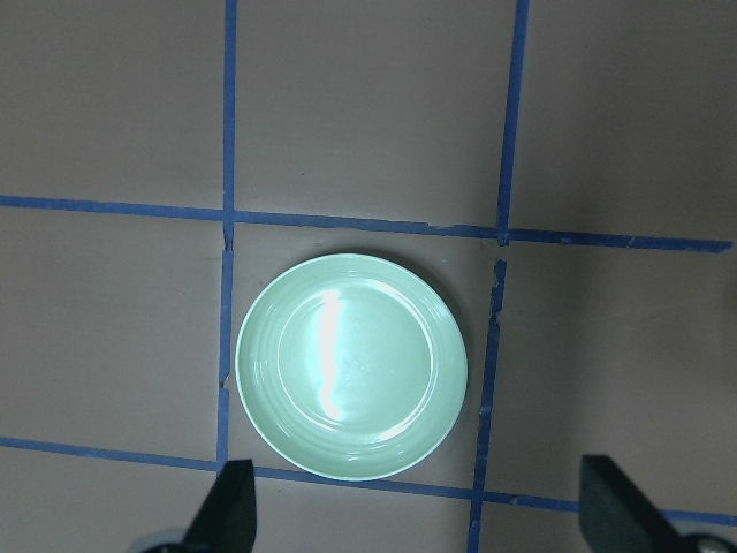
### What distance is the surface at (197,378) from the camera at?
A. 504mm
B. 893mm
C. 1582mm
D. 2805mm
A.

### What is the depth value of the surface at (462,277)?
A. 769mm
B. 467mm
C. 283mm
B.

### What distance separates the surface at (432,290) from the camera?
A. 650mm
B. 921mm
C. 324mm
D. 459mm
D.

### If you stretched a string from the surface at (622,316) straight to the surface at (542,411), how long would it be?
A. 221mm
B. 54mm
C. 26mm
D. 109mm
D.

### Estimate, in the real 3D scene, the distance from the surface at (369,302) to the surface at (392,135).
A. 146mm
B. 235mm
A.

